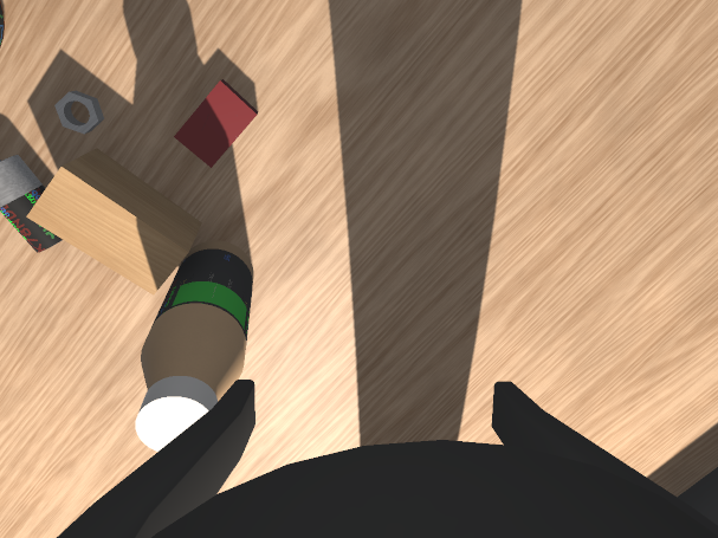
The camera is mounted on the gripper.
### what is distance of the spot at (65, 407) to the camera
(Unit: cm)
34.0 cm

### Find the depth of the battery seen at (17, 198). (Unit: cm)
25.3 cm

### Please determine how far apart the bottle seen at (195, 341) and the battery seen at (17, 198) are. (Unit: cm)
14.2 cm

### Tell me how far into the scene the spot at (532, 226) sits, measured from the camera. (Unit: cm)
33.9 cm

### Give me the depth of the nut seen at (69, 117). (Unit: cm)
25.8 cm

